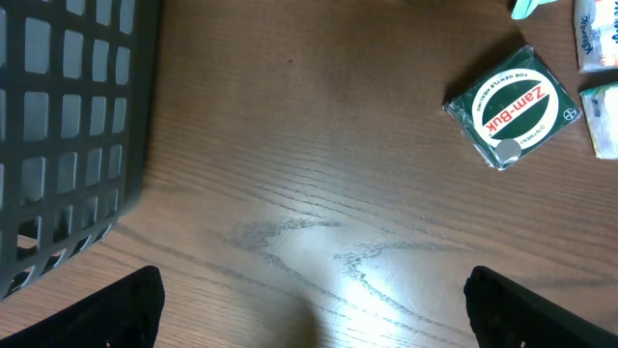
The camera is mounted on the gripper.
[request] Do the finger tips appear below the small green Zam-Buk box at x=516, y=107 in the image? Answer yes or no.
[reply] Yes.
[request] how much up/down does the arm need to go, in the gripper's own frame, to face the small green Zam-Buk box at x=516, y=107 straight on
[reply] Moving 0.019 m up aligns it.
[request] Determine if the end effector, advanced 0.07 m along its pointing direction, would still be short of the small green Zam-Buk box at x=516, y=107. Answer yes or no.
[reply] yes
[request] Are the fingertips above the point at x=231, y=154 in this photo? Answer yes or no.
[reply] No.
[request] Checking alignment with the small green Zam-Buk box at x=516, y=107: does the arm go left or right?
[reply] For the small green Zam-Buk box at x=516, y=107, it's right.
